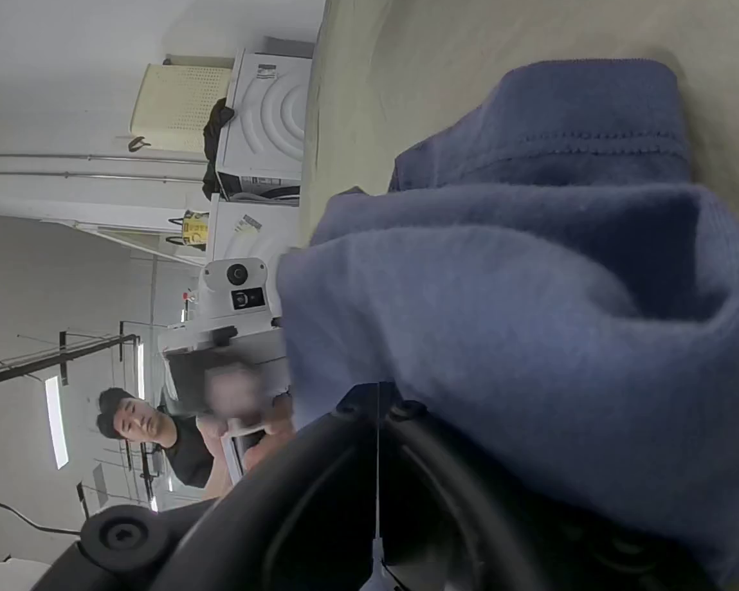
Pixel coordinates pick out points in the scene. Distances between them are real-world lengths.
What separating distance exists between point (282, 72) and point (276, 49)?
7.84 inches

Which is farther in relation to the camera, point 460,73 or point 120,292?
point 120,292

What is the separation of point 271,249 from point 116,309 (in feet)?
8.473

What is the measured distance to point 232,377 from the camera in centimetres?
19.4

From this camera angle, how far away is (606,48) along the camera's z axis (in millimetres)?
71

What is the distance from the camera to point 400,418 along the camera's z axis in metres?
0.088

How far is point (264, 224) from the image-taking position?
4.203 feet

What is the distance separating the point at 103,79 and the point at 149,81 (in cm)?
39.1

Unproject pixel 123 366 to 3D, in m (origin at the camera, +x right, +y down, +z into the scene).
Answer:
(-2.289, 0.756, 2.940)

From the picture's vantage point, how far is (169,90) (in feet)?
4.458

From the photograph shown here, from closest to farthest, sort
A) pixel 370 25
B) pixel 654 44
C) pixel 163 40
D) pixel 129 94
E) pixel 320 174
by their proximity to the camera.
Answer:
1. pixel 654 44
2. pixel 370 25
3. pixel 320 174
4. pixel 163 40
5. pixel 129 94

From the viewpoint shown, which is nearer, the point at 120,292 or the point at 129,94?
the point at 129,94

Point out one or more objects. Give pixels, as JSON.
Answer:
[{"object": "shirt", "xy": [528, 309]}]

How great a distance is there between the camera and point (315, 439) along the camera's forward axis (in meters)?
0.082

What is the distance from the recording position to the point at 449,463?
0.072 metres

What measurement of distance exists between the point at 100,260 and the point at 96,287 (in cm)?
25.4

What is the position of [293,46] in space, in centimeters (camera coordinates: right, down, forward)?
(-34.5, -107.2, 132.0)

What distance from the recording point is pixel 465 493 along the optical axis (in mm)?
64
